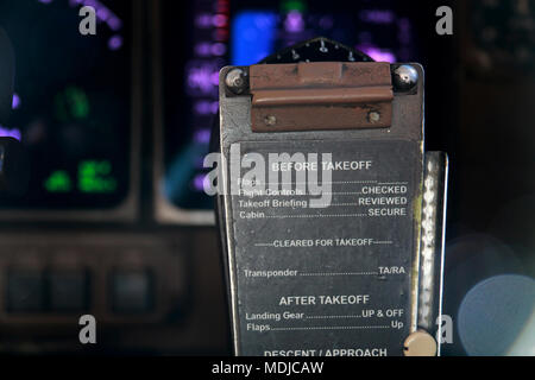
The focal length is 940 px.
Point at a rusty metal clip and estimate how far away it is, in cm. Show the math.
Position in the image: (321, 96)
Edges: (252, 97), (392, 94)
Span in the image = √((392 - 252)² + (97 - 94)²) = 140 px
Actual span ≈ 5.5 cm
Depth = focal length · actual span / span in the image = 940 · 5.5 / 140 = 36.9 cm
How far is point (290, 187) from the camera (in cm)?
37.3
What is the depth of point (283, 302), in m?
0.374
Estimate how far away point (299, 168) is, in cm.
37.2
